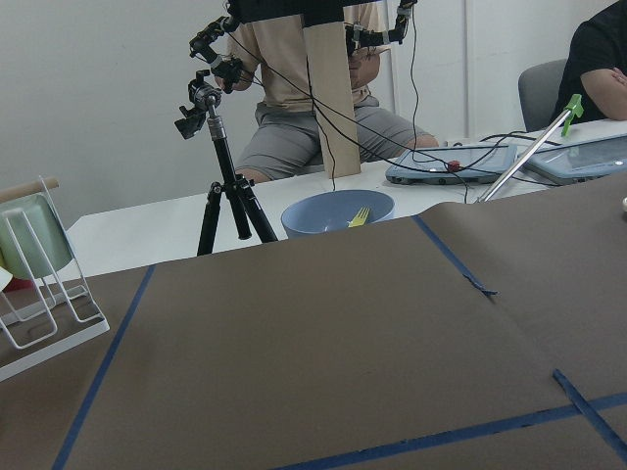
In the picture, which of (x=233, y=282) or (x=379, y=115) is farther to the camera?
(x=379, y=115)

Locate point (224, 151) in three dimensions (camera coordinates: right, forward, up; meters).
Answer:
(-0.135, 0.690, 0.131)

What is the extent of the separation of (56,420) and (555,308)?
1.547 feet

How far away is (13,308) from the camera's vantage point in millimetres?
562

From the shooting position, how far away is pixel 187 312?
0.53 metres

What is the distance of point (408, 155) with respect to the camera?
1.23 m

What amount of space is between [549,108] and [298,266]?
5.108 ft

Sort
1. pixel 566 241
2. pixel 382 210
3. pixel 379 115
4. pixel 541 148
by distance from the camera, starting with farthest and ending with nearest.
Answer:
pixel 379 115, pixel 541 148, pixel 382 210, pixel 566 241

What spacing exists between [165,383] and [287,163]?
1099mm

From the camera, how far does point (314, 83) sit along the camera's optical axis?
1.17m

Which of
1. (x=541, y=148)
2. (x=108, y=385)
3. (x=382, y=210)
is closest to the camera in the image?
(x=108, y=385)

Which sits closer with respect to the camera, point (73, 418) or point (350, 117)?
point (73, 418)

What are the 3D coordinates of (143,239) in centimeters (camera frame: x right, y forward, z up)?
(-39.6, 105.8, -0.4)

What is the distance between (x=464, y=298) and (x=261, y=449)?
0.845 feet

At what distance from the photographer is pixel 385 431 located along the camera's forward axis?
0.34 m

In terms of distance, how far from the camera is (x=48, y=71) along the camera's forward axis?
2.18 meters

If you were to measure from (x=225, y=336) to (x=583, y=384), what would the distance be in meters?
0.33

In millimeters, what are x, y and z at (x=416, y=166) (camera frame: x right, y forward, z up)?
(256, 1133, 176)

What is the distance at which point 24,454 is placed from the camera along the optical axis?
1.218 ft

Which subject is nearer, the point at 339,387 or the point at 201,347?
the point at 339,387

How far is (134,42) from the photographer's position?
2.18m

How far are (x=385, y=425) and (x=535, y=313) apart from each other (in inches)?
7.67

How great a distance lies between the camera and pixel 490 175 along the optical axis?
1.01 meters
